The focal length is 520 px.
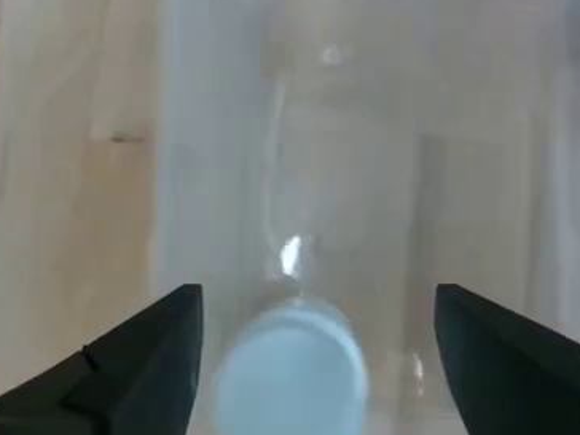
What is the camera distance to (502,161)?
0.197 meters

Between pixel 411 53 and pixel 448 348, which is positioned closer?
pixel 448 348

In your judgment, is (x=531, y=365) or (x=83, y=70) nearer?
(x=531, y=365)

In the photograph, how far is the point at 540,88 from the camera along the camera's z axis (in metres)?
0.200

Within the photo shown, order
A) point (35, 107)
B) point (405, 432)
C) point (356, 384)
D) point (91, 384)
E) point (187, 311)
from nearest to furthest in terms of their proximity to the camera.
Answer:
point (91, 384) → point (187, 311) → point (356, 384) → point (405, 432) → point (35, 107)

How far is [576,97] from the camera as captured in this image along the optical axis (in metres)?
0.199

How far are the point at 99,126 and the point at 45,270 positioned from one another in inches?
2.40

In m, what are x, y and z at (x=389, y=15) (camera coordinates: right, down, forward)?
(0.039, -0.080, 0.206)

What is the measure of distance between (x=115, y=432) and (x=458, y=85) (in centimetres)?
18.2

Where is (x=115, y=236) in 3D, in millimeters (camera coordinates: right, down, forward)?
(-69, 8, 202)

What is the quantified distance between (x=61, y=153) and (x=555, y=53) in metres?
0.198

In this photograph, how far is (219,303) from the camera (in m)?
0.197

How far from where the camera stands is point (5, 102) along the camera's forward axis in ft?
0.693

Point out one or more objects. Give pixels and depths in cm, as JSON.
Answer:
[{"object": "basket", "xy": [365, 179], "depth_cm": 20.0}, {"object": "pill bottle", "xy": [289, 402], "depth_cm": 12.0}]

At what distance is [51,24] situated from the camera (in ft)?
0.703

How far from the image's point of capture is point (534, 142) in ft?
0.649

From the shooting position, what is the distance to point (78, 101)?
0.688 ft

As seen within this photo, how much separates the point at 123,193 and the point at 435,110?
0.126 meters
